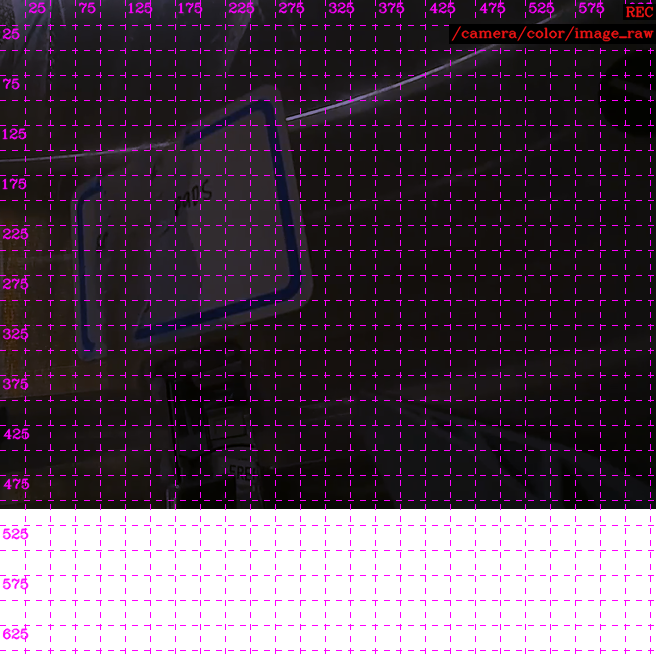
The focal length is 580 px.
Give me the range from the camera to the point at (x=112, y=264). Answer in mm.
166

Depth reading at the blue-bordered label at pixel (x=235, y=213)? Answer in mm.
145

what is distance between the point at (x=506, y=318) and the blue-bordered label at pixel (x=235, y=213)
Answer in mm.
69

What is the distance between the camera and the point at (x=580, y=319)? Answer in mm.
104

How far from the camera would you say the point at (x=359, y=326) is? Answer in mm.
124

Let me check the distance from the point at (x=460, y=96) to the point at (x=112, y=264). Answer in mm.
108

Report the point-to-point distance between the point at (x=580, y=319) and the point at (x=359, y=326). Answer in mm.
42

